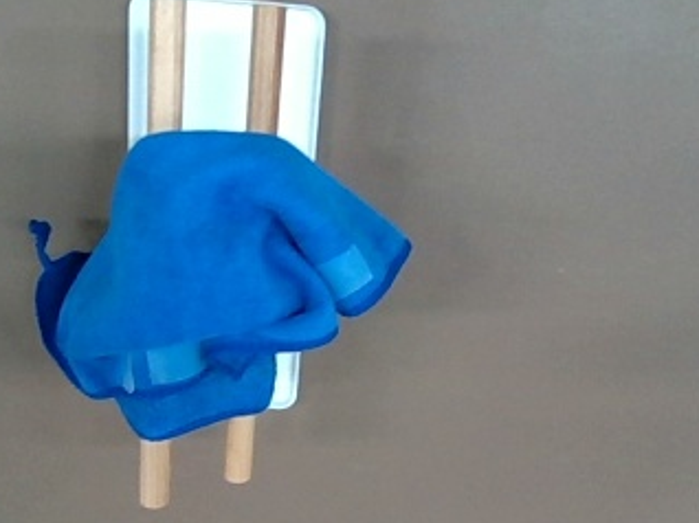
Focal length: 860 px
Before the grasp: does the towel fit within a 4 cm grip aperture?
No.

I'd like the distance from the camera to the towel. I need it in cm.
35.8

